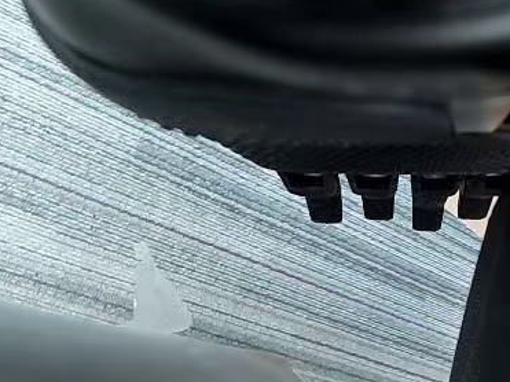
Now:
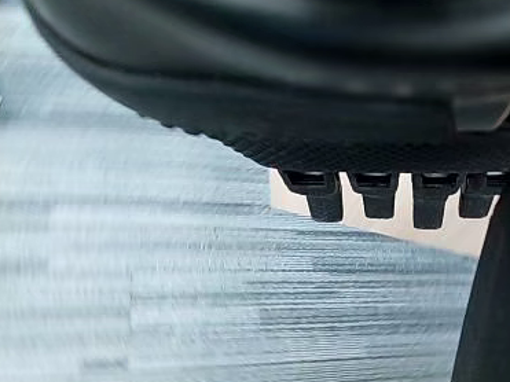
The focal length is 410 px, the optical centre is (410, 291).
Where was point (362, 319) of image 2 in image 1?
[276, 216]
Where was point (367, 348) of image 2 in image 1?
[268, 253]
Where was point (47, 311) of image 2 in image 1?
out of view
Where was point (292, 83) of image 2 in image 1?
on the gripper
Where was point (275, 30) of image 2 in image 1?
on the gripper
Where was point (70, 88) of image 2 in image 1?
out of view
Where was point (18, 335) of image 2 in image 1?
out of view
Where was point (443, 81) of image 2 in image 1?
on the gripper
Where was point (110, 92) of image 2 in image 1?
on the gripper
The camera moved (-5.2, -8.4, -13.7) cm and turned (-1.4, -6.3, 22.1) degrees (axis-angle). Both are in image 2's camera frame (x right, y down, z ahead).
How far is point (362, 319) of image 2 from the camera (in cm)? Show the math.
In image 1: (276, 216)
Lens distortion: small
Without the rotation = (276, 216) rotated by (1.4, 6.3, -22.1) degrees = (304, 254)
Disparity in y = 254 - 319 = -65 px
Pixels from centre = 254 - 291 = -37 px
Depth = (focal length × move down - pixels from centre × move ahead) / disparity = (410 × (-8.4) - (-37) × (-13.7)) / (-65) = (-3444 - 506.9) / (-65) = -3950.9 / (-65) = 60.8 cm
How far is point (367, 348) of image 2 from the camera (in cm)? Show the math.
In image 1: (268, 253)
Lens distortion: small
Without the rotation = (268, 253) rotated by (1.4, 6.3, -22.1) degrees = (310, 291)
Disparity in x = 310 - 367 = -57 px
Pixels from centre = 310 - 410 = -100 px
Depth = (focal length × move right - pixels from centre × move ahead) / disparity = (410 × (-5.2) - (-100) × (-13.7)) / (-57) = (-2132 - 1370) / (-57) = -3502 / (-57) = 61.4 cm
